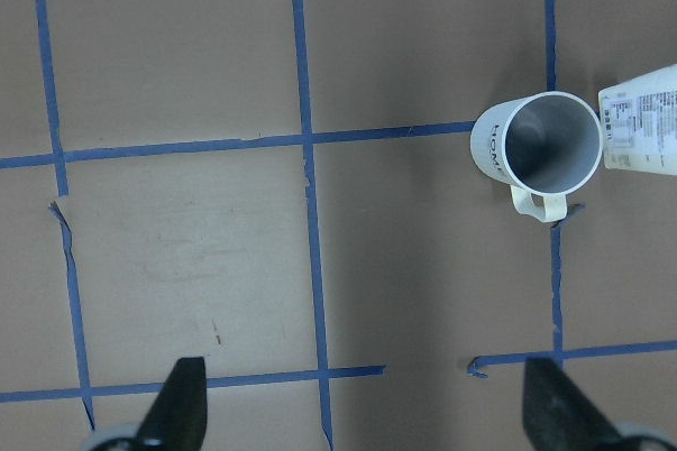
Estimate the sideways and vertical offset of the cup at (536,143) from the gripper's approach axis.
right by 19.2 centimeters and up by 5.8 centimeters
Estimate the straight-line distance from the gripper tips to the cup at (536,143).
40.4 centimeters
